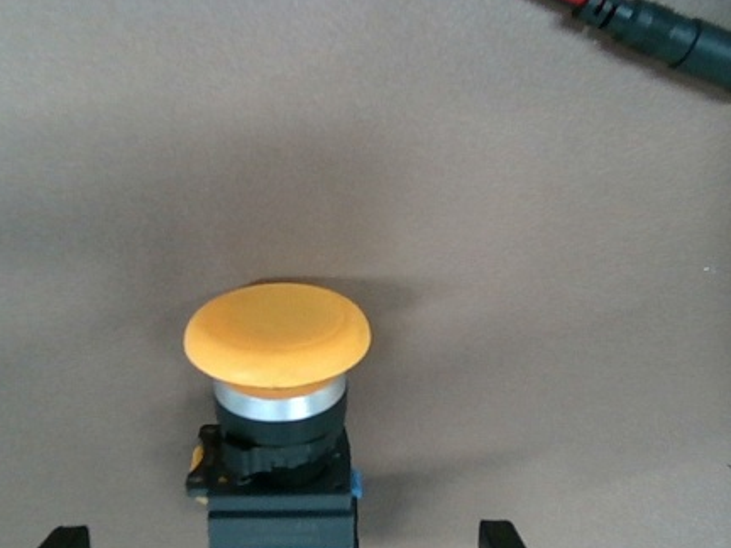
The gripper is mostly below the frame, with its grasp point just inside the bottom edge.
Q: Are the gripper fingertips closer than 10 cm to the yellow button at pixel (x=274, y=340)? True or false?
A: true
